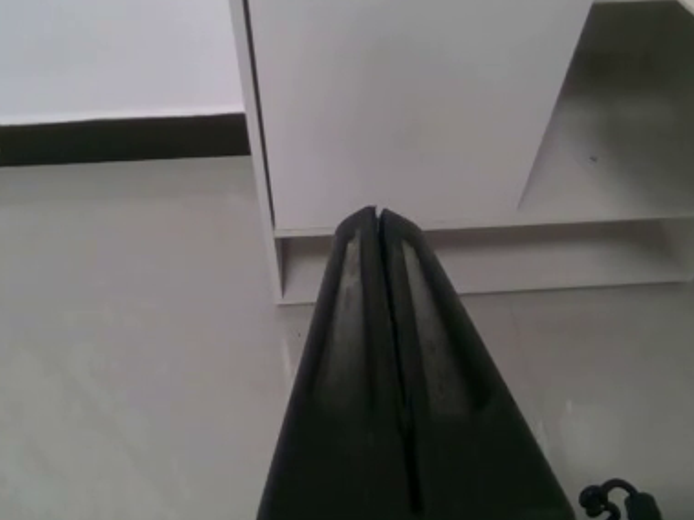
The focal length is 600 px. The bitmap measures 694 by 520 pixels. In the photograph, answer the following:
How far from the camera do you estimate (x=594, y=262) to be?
26.51 inches

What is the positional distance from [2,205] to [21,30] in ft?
0.682

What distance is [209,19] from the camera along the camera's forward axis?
23.85 inches

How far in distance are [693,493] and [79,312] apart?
61.9cm

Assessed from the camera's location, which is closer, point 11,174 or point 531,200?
point 531,200

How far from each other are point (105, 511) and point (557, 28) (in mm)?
526

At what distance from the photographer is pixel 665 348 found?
63.3cm

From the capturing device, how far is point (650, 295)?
26.35 inches

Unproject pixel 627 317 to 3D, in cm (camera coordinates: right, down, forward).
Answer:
(30.0, 6.2, 65.2)

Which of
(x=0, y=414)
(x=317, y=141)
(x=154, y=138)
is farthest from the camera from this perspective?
(x=154, y=138)

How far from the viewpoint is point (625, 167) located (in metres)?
0.582

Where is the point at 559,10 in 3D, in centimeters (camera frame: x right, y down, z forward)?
(13.6, -16.1, 38.5)

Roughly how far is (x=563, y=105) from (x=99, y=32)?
48.6 centimetres

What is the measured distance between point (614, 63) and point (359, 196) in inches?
14.09

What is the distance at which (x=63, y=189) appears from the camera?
0.703m

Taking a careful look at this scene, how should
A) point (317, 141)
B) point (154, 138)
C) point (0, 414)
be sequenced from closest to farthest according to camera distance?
point (317, 141)
point (0, 414)
point (154, 138)

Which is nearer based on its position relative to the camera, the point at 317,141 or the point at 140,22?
the point at 317,141

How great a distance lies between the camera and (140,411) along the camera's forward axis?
0.566 meters

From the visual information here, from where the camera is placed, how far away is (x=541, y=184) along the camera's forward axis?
1.867 feet

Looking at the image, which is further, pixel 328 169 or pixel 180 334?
pixel 180 334

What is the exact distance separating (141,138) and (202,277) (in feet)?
0.633

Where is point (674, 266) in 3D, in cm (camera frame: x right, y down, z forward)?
(36.4, 0.7, 67.5)

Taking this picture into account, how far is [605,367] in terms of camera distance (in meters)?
0.617
